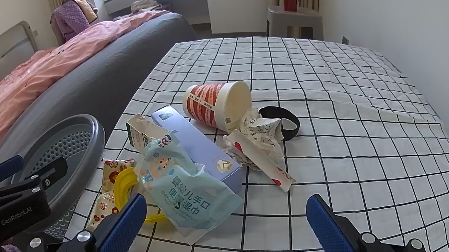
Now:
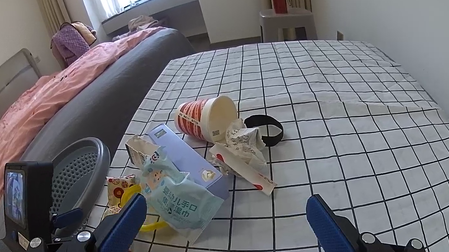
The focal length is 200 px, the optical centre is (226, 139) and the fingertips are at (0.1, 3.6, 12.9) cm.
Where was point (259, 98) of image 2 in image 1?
[272, 90]
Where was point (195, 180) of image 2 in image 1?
[209, 171]
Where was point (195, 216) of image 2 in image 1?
[205, 215]
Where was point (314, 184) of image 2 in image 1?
[330, 184]
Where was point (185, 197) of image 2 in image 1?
[200, 192]
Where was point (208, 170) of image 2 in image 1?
[224, 160]
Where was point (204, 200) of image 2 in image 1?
[221, 198]
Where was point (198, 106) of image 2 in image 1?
[213, 90]
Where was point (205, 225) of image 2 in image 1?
[214, 225]
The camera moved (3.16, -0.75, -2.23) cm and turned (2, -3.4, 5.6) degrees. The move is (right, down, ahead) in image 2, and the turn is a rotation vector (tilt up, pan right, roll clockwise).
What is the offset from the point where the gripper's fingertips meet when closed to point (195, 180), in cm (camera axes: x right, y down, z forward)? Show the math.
In image 1: (209, 171)
Lens distortion: small
Without the rotation = (209, 171) rotated by (-2, 3.4, -5.6) degrees = (224, 179)
Parallax in x = 224 − 195 = 29 px
Pixels from centre = 224 − 226 = -2 px
Depth = (focal length × move right − pixels from centre × move ahead) / parallax = (200 × 3.16 − (-2) × (-2.23)) / 29 = (632 − 4.46) / 29 = 627.54 / 29 = 21.6 cm
Right of the camera = (x − centre x) × depth / focal length = (195 − 226) × 21.6 / 200 = -3.3 cm
Down from the camera = (y − centre y) × depth / focal length = (180 − 139) × 21.6 / 200 = 4.4 cm
From the fingertips = (right, down, depth) − fingertips = (-3.3, 4.4, 21.6) − (0.1, 3.6, 12.9) = (-3.4, 0.8, 8.7) cm
Would closing now pinch that exact spot? no
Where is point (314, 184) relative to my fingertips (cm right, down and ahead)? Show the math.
In image 1: (330, 184)
Lens distortion: too large to triangulate
Estimated depth ≈ 21.6 cm
Right of the camera ≈ 10.4 cm
Down from the camera ≈ 5.3 cm
From the fingertips = (right, down, depth) − fingertips = (10.4, 5.3, 21.6) − (0.1, 3.6, 12.9) = (10.3, 1.7, 8.7) cm
Would closing now pinch that exact spot? no
